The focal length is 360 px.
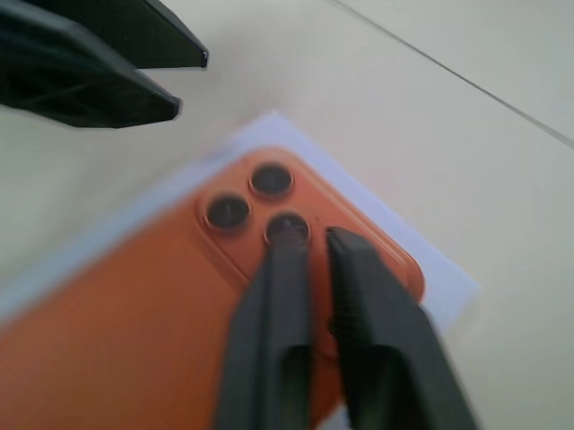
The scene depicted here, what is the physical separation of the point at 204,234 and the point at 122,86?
4.5 centimetres

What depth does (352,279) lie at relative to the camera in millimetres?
70

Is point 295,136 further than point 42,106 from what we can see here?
Yes

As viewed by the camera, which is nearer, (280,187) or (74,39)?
(74,39)

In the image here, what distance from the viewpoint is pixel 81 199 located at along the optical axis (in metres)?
0.145

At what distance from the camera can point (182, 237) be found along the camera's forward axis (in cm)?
10.4

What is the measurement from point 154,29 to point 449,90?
0.154 meters

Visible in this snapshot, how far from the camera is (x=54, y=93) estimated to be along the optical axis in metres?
0.090

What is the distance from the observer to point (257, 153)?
0.121m

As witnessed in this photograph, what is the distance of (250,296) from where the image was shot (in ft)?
0.225

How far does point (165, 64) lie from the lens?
0.128 metres

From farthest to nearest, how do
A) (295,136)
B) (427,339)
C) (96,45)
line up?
(295,136) > (96,45) > (427,339)

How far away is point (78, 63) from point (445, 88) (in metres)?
0.180

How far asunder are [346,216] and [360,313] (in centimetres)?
5.1

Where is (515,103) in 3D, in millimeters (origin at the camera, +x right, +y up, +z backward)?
(125, 60, -188)

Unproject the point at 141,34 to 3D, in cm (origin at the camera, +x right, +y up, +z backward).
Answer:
(-4.8, 6.1, -11.8)

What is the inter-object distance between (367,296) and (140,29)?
4.43 inches

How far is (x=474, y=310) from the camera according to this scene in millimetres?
123

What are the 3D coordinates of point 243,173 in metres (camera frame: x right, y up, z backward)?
(-0.013, 0.014, -0.116)

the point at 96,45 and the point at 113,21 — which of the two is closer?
the point at 96,45

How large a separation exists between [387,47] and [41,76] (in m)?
0.188

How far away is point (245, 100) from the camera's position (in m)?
0.178

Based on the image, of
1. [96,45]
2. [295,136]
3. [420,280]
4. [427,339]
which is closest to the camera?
[427,339]
